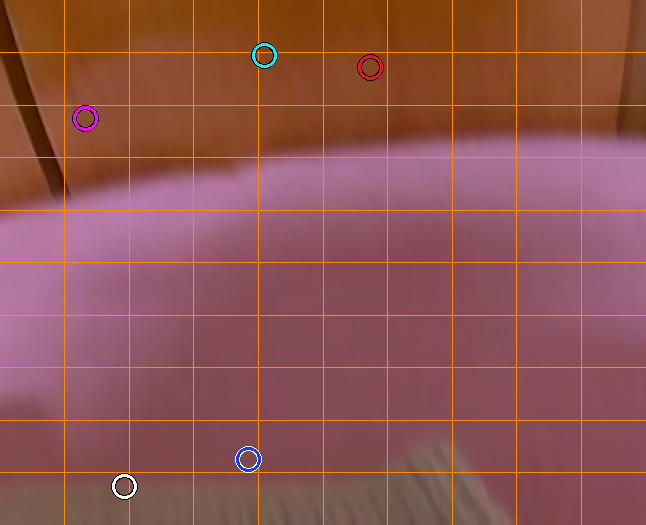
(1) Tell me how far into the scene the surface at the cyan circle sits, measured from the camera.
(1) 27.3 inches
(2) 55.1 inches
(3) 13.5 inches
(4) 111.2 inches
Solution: 3
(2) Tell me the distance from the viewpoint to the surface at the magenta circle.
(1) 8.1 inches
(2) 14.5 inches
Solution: 2
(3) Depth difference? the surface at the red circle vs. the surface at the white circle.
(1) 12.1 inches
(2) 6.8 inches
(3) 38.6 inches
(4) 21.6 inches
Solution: 2
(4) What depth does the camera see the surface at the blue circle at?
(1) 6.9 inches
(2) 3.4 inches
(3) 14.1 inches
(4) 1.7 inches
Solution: 1
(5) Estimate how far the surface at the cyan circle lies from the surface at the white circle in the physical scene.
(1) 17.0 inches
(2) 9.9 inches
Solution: 2
